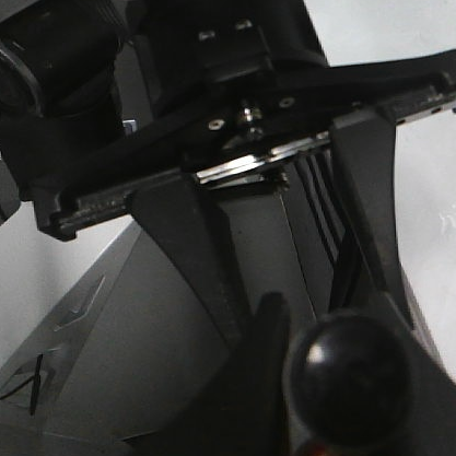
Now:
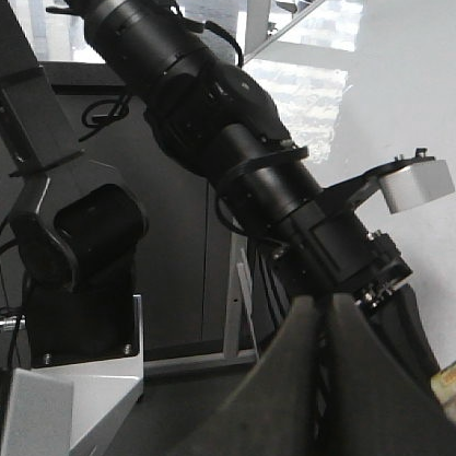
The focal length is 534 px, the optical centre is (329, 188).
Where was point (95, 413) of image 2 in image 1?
[101, 244]
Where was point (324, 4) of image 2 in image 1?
out of view
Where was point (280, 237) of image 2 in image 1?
moved
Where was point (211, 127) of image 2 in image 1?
moved
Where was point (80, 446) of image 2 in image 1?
[91, 275]
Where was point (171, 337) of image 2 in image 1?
hidden
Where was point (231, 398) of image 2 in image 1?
on the gripper
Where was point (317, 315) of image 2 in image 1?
on the gripper
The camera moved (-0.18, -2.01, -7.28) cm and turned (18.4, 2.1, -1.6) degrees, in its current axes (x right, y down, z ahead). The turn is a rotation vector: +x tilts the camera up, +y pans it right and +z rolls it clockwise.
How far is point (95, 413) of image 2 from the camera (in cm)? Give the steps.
Match in image 1: (101, 244)
Lens distortion: small
Corrected for the turn = (101, 244) rotated by (-18.4, -2.1, 1.6) degrees = (51, 425)
Shift in x = 51 - 95 = -44 px
Pixels from centre = 51 - 329 = -278 px
Depth = (focal length * move right - pixels from centre * move ahead) / shift = (534 * (-0.18) - (-278) * (-7.28)) / (-44) = (-96.12 - 2023.84) / (-44) = -2119.96 / (-44) = 48.2 cm
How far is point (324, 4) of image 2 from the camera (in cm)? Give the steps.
Match in image 1: out of view, so can't triangulate
Depth by eye: about 86.6 cm
